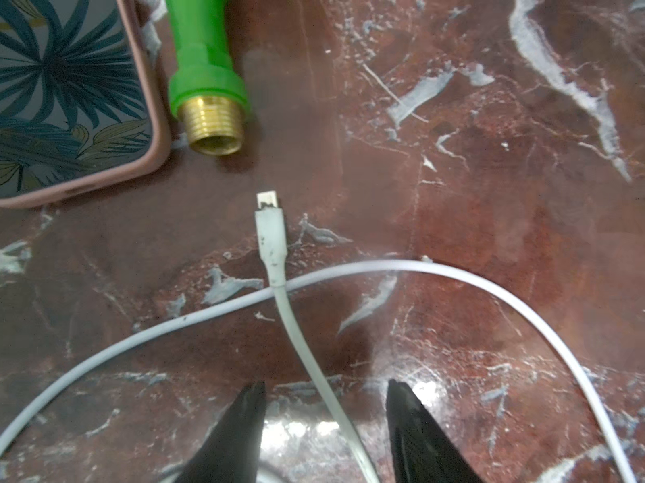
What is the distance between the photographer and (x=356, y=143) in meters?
0.12

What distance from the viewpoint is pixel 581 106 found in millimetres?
120

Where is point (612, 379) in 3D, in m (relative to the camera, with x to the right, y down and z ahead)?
(0.129, 0.057, 0.119)

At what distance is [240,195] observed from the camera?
0.12 meters

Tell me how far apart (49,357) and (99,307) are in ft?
0.09

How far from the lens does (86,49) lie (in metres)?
0.11

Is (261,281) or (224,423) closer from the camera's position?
(224,423)

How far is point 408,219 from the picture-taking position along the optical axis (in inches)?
4.60

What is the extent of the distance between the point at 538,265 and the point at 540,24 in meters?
0.10

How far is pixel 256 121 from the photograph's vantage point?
116 mm

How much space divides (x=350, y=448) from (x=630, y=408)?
125mm

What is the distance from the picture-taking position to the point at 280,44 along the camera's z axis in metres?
0.12

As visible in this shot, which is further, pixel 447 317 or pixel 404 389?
pixel 447 317

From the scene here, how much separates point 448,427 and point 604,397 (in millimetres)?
71

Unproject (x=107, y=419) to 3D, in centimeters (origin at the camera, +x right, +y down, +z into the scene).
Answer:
(-8.9, 6.9, 11.2)

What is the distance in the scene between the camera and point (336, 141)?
11.7cm

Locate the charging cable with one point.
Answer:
(306, 347)

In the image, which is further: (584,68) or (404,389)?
(584,68)
